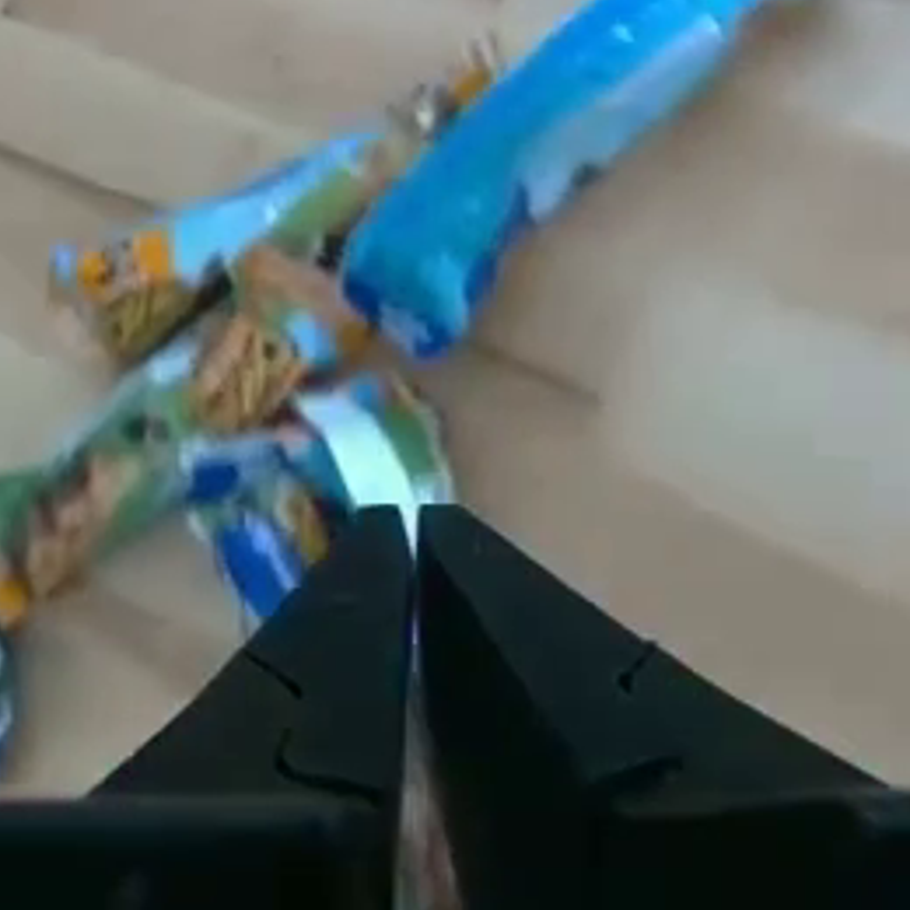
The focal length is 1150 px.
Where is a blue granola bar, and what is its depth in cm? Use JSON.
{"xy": [575, 117], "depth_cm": 24.4}
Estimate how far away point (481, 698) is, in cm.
8.1
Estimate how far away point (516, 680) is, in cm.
7.3
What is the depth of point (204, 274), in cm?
27.6
